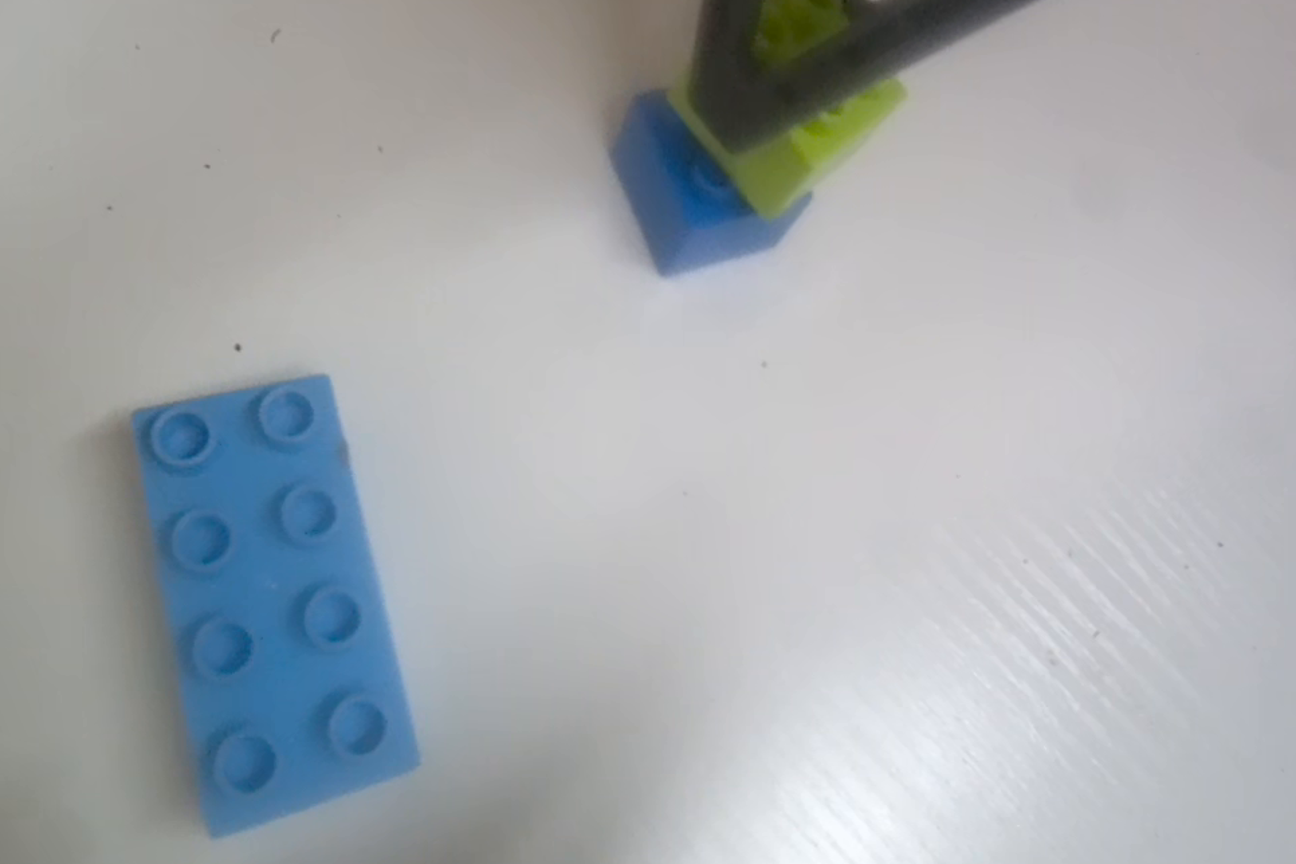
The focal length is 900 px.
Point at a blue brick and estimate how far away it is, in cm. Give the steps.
Location: (279, 636)
Edges: (227, 393), (315, 804)
Size in the image = √((315 − 227)² + (804 − 393)²) = 420 px
Real size ≈ 6.2 cm
Depth = focal length × real size ÷ size in the image = 900 × 6.2 ÷ 420 = 13.3 cm
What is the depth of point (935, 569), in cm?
19.3
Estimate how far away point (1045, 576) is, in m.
0.200
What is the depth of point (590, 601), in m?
0.172
